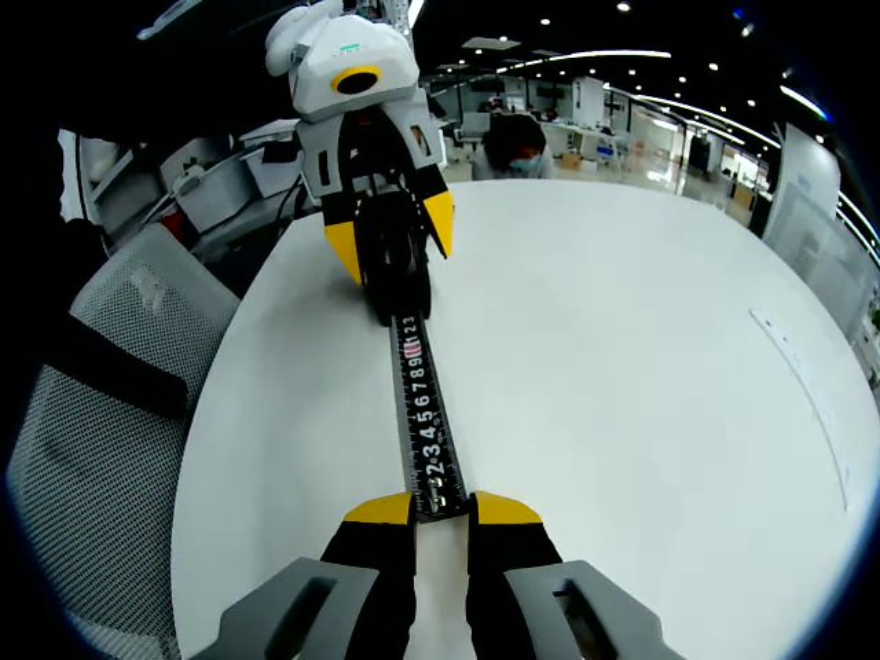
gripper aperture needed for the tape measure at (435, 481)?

0.025 m.

